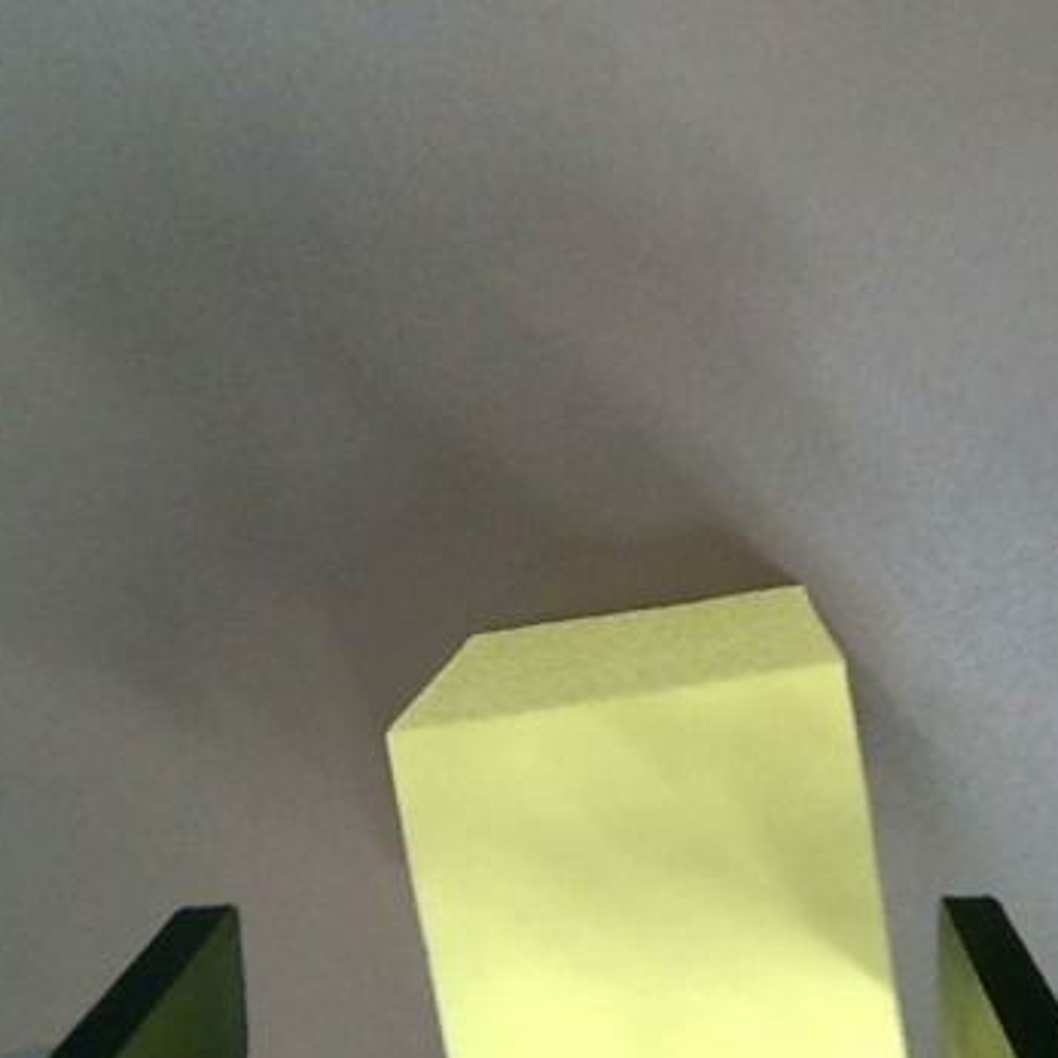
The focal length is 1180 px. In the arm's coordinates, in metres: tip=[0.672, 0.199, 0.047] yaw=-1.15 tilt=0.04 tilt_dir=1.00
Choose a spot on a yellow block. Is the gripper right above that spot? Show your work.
Yellow block: pixel (632, 791)
Going straight down, the gripper lands at: (591, 922)
Error right in the picture ≈ 0.008 m
Error up in the picture ≈ 0.022 m
Picture right, in the arm's axes = (cos(yaw), sin(yaw)) = (cos(-1.15), sin(-1.15)) = (0.408, -0.913)
Picture up, in the arm's axes = (-sin(yaw), cos(yaw)) = (0.913, 0.408)
Move = error right × picture right + error up × picture up = 0.008 × (0.408, -0.913) + 0.022 × (0.913, 0.408) = (0.023, 0.002) m
Target = tip + move = (0.672, 0.199) + (0.023, 0.002) = (0.695, 0.201) m
Distance to move = √(0.023² + 0.002²) = 0.023 m
Lined up (within 0.02 m)? 0.023 ≥ 0.02, so no
